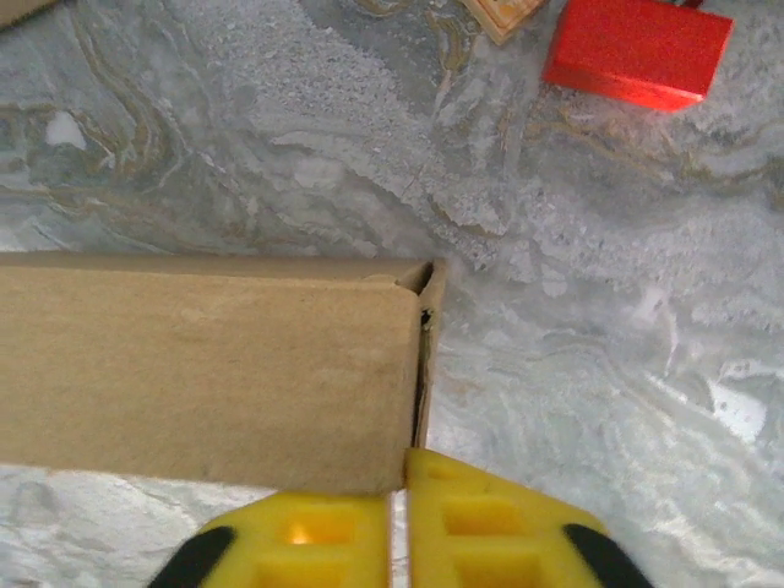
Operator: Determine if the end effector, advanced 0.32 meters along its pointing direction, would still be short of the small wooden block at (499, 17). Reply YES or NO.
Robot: NO
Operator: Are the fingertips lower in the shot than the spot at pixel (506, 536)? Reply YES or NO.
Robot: NO.
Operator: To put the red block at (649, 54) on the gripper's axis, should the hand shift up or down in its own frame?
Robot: In gripper coordinates, the vertical direction toward the red block at (649, 54) is up.
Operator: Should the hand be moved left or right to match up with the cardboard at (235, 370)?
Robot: To grasp the cardboard at (235, 370), the jaws have to slide left.
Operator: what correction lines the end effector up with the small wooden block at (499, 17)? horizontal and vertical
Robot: The end effector points straight at the small wooden block at (499, 17) after shifting 0.044 meters right and 0.092 meters up.
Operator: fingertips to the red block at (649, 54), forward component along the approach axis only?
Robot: The approach-axis offset between the TCP and the red block at (649, 54) is 0.133 meters.
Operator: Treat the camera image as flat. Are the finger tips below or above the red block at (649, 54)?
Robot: In the camera image, the finger tips are below the red block at (649, 54).
